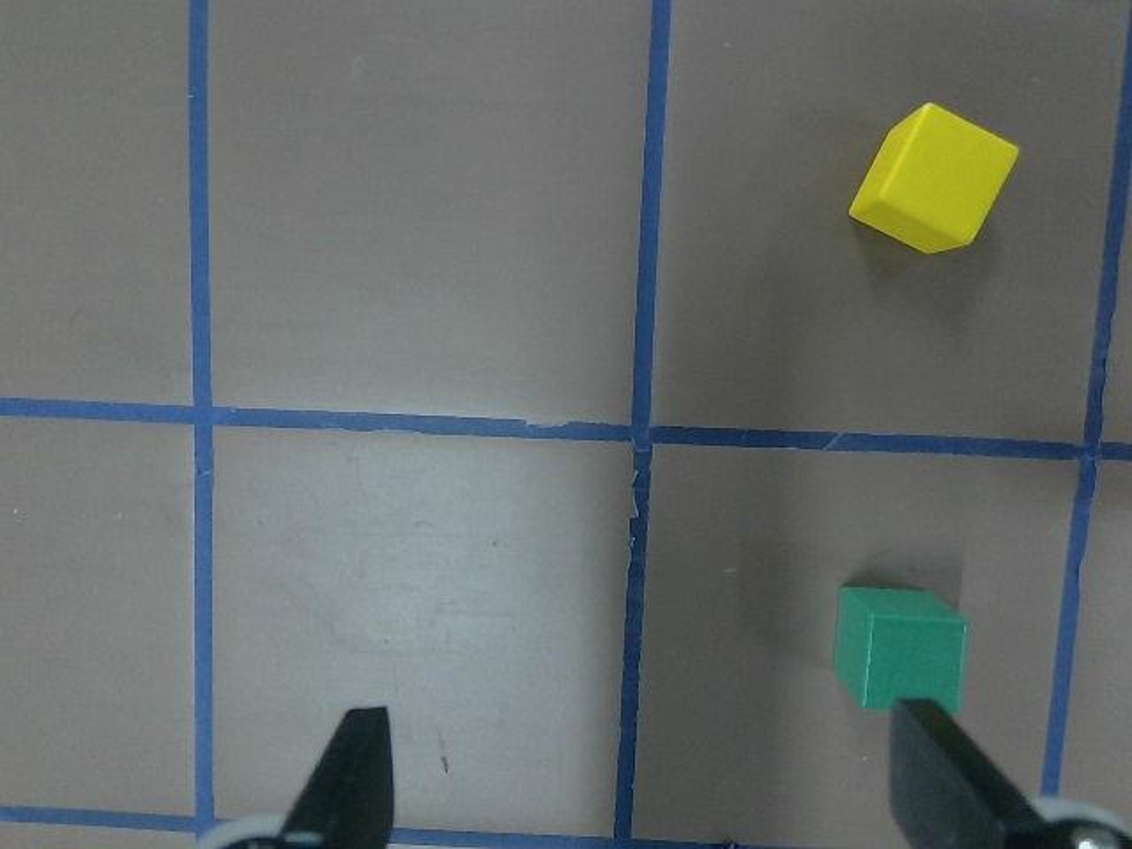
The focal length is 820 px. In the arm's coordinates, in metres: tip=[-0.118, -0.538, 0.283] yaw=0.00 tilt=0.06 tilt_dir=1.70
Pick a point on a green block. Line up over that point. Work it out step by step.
Green block: at (902, 641)
Where the gripper would land: (602, 501)
Gap right in the picture ≈ 0.146 m
Gap up in the picture ≈ -0.065 m
Picture right, in the arm's axes = (cos(yaw), sin(yaw)) = (cos(0.00), sin(0.00)) = (1.000, 0.000)
Picture up, in the arm's axes = (-sin(yaw), cos(yaw)) = (0.000, 1.000)
Move = gap right · picture right + gap up · picture up = 0.146 · (1.000, 0.000) + (-0.065) · (0.000, 1.000) = (0.146, -0.065) m
New position = tip + move = (-0.118, -0.538) + (0.146, -0.065) = (0.028, -0.603) m
Length of the move = √(0.146² + (-0.065)²) = 0.160 m
Already lined up (within 0.02 m)? 0.160 ≥ 0.02, so no
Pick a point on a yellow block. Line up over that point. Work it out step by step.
Yellow block: at (938, 175)
Where the gripper would land: (602, 501)
Gap right in the picture ≈ 0.158 m
Gap up in the picture ≈ 0.158 m
Picture right, in the arm's axes = (cos(yaw), sin(yaw)) = (cos(0.00), sin(0.00)) = (1.000, 0.000)
Picture up, in the arm's axes = (-sin(yaw), cos(yaw)) = (0.000, 1.000)
Move = gap right · picture right + gap up · picture up = 0.158 · (1.000, 0.000) + 0.158 · (0.000, 1.000) = (0.158, 0.158) m
New position = tip + move = (-0.118, -0.538) + (0.158, 0.158) = (0.040, -0.380) m
Length of the move = √(0.158² + 0.158²) = 0.223 m
Already lined up (within 0.02 m)? 0.223 ≥ 0.02, so no
